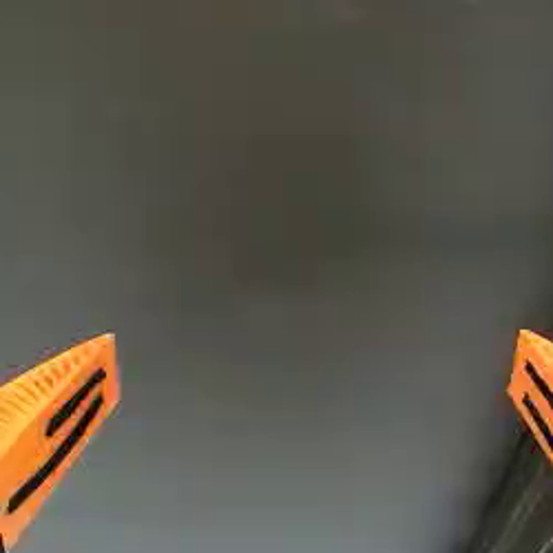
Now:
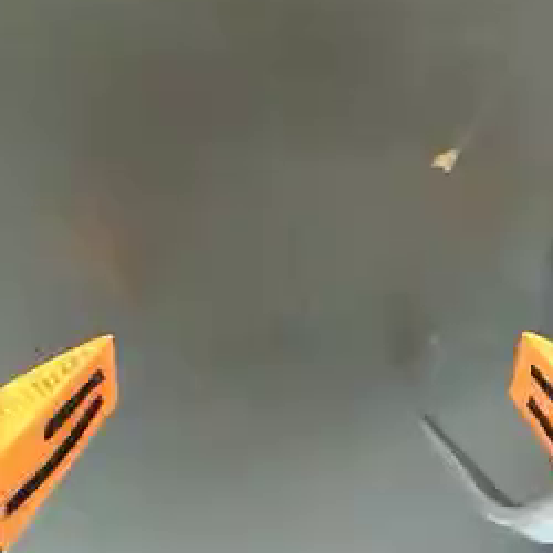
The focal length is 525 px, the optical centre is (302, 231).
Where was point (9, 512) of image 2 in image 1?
on the gripper
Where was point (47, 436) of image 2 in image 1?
on the gripper
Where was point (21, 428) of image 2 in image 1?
on the gripper
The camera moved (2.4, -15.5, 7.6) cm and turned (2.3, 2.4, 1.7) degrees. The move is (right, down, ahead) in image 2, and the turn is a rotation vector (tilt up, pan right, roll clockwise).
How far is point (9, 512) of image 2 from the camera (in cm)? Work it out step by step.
Match in image 1: it moves with the camera, so can't triangulate
Estimated depth ≈ 12.6 cm
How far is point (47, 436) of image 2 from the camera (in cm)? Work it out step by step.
Match in image 1: it moves with the camera, so can't triangulate
Estimated depth ≈ 14.2 cm
